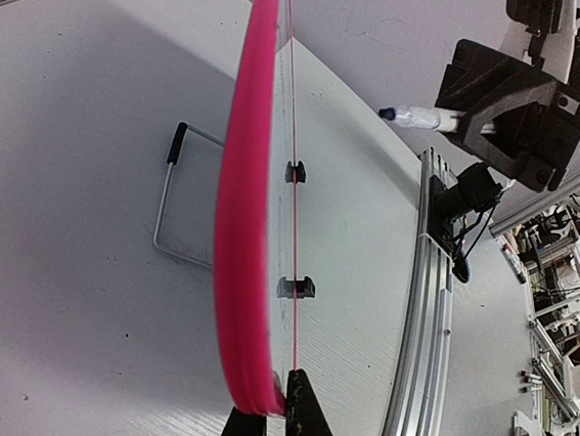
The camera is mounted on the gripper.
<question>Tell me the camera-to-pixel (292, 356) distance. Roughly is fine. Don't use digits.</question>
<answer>Thirty-three centimetres.</answer>
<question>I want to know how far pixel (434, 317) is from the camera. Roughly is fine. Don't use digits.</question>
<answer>Fifty centimetres.</answer>
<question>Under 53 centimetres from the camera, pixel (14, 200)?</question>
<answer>Yes.</answer>
